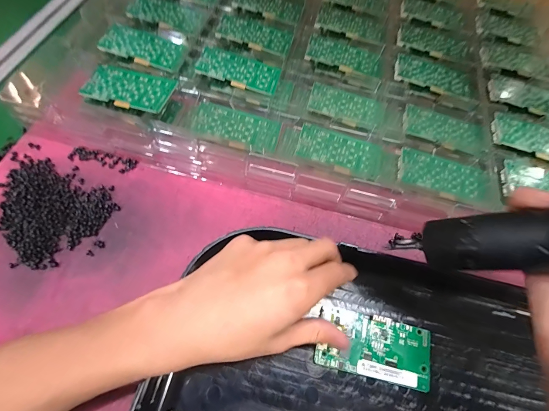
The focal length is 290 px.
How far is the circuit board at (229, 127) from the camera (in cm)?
32.7
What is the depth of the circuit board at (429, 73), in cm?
36.6
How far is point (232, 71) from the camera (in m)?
0.344
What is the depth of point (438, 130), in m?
0.339
